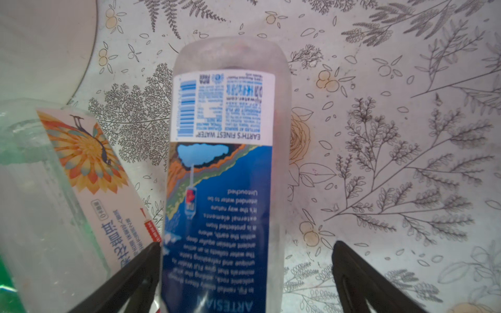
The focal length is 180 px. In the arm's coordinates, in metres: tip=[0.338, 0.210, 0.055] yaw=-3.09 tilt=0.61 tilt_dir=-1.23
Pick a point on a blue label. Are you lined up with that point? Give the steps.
Blue label: pixel (218, 204)
Spot straight below the gripper: (245, 252)
Error right in the picture ≈ -0.007 m
Error up in the picture ≈ 0.028 m
Picture right, in the arm's axes = (cos(yaw), sin(yaw)) = (cos(-3.09), sin(-3.09)) = (-0.999, -0.052)
Picture up, in the arm's axes = (-sin(yaw), cos(yaw)) = (0.052, -0.999)
Move = error right * picture right + error up * picture up = -0.007 * (-0.999, -0.052) + 0.028 * (0.052, -0.999) = (0.008, -0.028) m
Goal = tip + move = (0.338, 0.210) + (0.008, -0.028) = (0.346, 0.182) m
Length of the move = sqrt(0.008^2 + (-0.028)^2) = 0.029 m
Lined up (within 0.02 m)? 0.029 >= 0.02, so no
